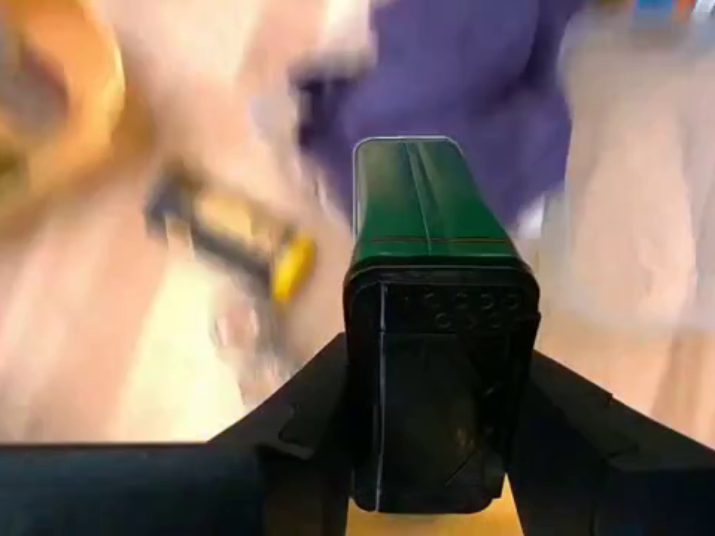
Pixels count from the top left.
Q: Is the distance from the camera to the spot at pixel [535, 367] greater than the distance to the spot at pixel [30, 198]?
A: no
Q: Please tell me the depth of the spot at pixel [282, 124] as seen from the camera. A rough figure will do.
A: 32 cm
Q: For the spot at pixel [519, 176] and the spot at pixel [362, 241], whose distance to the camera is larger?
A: the spot at pixel [519, 176]
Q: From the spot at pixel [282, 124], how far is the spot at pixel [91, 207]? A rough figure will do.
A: 16 cm
